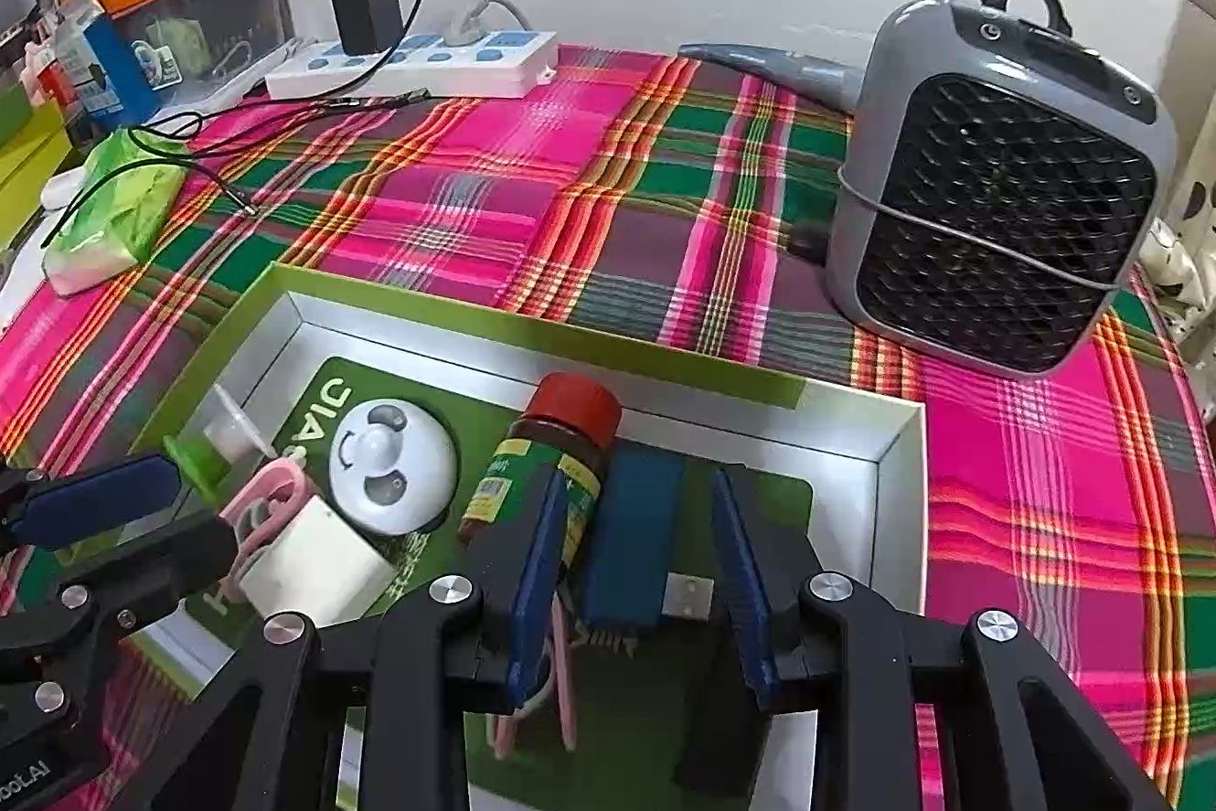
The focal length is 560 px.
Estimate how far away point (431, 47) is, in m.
0.36
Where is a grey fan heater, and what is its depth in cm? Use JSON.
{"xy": [995, 185], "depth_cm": 14.3}
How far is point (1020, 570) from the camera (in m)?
0.14
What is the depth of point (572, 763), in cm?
11.5
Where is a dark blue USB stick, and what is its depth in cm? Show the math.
Position in the image: (629, 541)
Edge pixels: (590, 531), (674, 551)
Span in the image = √((674 − 590)² + (551 − 531)²) = 86 px
Real span ≈ 2.3 cm
Distance = focal length × real span / span in the image = 560 × 2.3 / 86 = 15.0 cm
